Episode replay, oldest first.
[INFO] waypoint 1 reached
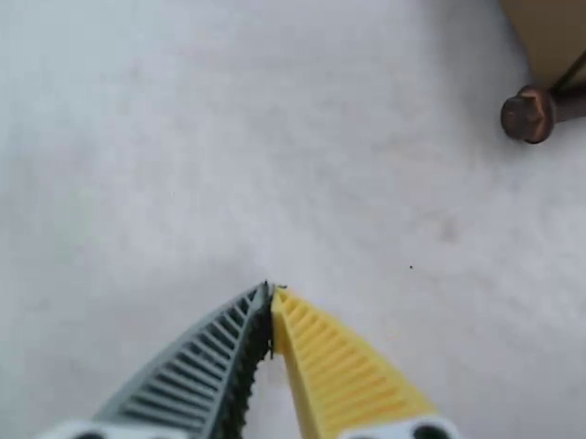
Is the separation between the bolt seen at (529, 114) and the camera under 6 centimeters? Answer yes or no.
no
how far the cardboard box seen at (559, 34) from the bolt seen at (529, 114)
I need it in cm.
2.8 centimeters
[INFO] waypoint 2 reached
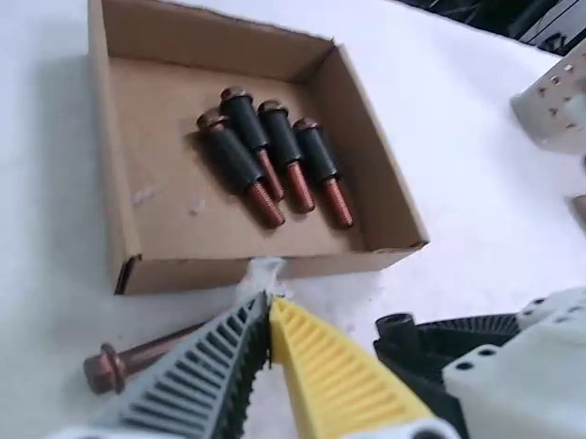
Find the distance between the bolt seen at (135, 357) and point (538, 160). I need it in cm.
42.0 centimeters
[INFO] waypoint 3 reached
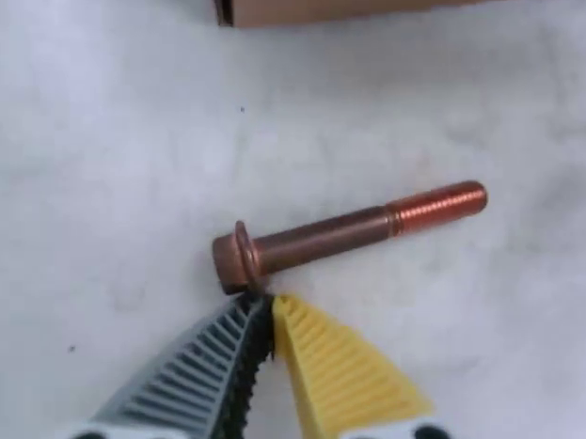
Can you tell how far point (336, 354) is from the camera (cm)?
10.0 centimeters
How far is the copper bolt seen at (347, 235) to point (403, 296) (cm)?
3.1 centimeters
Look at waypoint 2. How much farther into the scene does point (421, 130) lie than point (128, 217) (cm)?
19.8 centimeters
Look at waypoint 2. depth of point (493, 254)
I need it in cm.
31.9 centimeters
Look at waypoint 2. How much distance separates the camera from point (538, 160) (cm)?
42.8 centimeters
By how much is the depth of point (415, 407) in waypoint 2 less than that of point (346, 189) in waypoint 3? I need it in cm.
5.1 centimeters
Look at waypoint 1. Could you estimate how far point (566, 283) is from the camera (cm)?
14.5 centimeters
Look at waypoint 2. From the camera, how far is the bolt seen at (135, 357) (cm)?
16.4 centimeters
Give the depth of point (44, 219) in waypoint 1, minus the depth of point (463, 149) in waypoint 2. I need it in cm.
-21.8 centimeters
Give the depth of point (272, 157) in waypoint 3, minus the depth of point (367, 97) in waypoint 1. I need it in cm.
-3.8 centimeters
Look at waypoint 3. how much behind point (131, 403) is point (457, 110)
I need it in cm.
5.1 centimeters
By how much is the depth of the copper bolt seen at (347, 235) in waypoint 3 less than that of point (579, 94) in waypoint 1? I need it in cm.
2.3 centimeters
